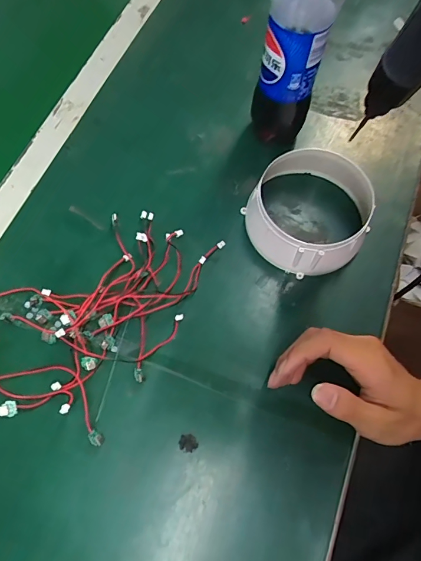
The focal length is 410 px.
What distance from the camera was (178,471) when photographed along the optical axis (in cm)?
34.7

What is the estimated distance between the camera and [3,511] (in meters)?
0.338

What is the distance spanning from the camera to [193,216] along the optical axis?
1.456 feet

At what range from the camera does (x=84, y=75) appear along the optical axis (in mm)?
520

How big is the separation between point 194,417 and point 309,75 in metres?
0.336

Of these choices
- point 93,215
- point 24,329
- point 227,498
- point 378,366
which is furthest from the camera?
point 93,215

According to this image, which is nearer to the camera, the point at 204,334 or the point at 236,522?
the point at 236,522

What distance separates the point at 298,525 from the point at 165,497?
0.365 feet

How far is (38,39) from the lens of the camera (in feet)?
2.385

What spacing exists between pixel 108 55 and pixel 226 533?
565 mm

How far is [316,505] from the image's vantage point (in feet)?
1.119

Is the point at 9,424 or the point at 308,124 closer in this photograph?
the point at 9,424

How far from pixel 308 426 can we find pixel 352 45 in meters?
0.490

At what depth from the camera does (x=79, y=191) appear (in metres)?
0.454

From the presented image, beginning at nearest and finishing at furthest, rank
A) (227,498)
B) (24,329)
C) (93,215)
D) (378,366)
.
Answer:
(378,366) → (227,498) → (24,329) → (93,215)

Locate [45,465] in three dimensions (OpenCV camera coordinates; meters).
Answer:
(-0.143, 0.160, 0.353)

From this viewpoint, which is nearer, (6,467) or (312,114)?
(6,467)

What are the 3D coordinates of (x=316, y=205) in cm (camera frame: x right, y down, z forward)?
(11.8, -8.4, 45.7)

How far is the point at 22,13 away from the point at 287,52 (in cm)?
56.1

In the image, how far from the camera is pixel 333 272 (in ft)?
1.357

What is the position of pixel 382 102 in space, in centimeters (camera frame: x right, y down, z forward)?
(12.1, -12.5, 28.8)

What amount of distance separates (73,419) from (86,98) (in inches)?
14.97

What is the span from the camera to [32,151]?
47.3 cm
